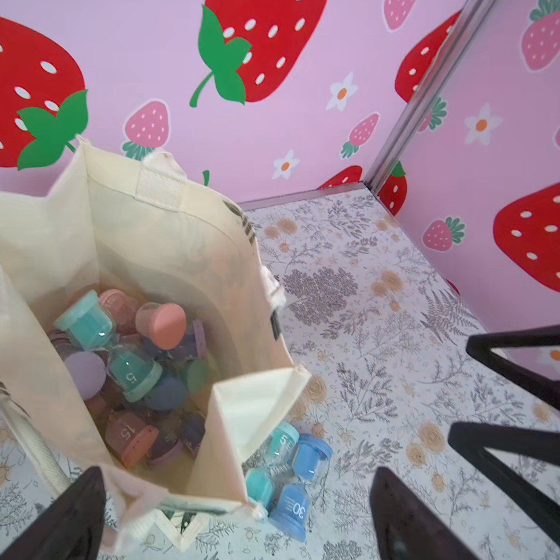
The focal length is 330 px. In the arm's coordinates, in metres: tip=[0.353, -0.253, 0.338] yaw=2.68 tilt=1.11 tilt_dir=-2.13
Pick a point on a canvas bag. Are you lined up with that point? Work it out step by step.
Canvas bag: at (127, 227)
Going straight down, the gripper lands at: (184, 529)
Gap right in the image ≈ -0.086 m
Gap up in the image ≈ 0.215 m
Image right, in the arm's axes = (cos(yaw), sin(yaw)) = (cos(2.68), sin(2.68)) = (-0.895, 0.445)
Image up, in the arm's axes = (-sin(yaw), cos(yaw)) = (-0.445, -0.895)
Move = gap right · image right + gap up · image up = -0.086 · (-0.895, 0.445) + 0.215 · (-0.445, -0.895) = (-0.019, -0.231) m
Target = tip + move = (0.353, -0.253) + (-0.019, -0.231) = (0.334, -0.484) m
Distance to move = √((-0.019)² + (-0.231)²) = 0.232 m
Lined up (within 0.02 m)? 0.232 ≥ 0.02, so no
